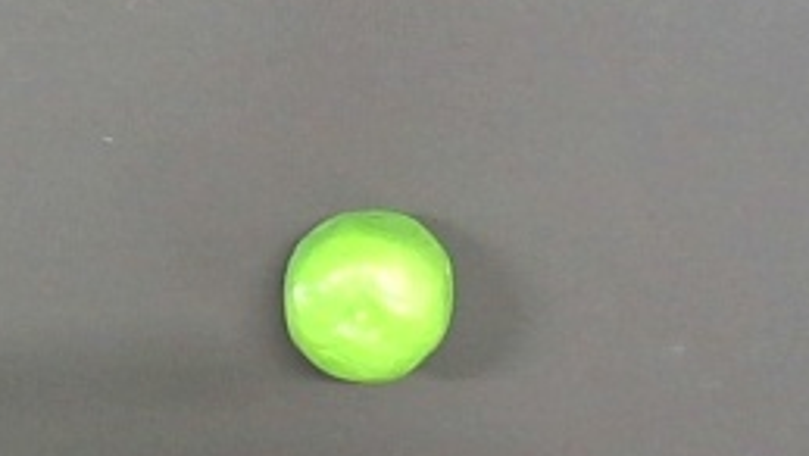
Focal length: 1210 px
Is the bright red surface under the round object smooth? The surface under the round object is grey, not bright red.
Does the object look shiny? Yes, it has bright highlights where light reflects off it.
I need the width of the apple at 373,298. 7.7 centimetres
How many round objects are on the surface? Just one.
